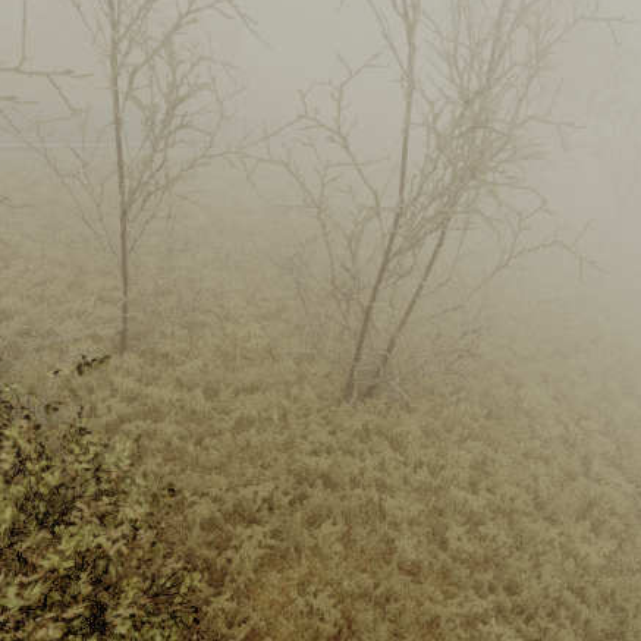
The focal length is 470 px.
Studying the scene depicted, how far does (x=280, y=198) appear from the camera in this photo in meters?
20.4

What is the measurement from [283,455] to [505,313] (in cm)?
1041

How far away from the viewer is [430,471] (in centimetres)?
953

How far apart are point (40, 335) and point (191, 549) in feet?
19.9

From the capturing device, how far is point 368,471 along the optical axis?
8785 millimetres

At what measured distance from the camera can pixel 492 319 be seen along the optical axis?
15.5 metres

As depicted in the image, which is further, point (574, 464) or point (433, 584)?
point (574, 464)

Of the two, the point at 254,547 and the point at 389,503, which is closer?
the point at 254,547

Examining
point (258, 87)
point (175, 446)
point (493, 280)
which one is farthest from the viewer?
point (258, 87)

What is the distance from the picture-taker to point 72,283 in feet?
41.0

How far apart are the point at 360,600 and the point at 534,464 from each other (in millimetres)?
4917

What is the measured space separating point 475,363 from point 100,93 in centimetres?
2951

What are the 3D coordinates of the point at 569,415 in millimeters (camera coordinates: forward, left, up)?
(11639, -6429, -2445)

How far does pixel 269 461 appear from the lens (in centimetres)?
867

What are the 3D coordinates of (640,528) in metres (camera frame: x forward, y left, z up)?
(8.41, -5.98, -3.88)

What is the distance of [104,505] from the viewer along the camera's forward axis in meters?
4.66

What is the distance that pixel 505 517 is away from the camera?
8998 millimetres

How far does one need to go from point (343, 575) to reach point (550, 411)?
6561 millimetres

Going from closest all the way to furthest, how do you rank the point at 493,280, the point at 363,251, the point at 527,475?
the point at 527,475, the point at 363,251, the point at 493,280

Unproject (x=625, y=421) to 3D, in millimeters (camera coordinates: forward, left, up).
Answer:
(11912, -8132, -2690)

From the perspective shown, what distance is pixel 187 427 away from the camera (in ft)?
31.0

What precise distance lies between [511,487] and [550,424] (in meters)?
2.58

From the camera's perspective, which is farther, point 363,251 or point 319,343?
point 363,251
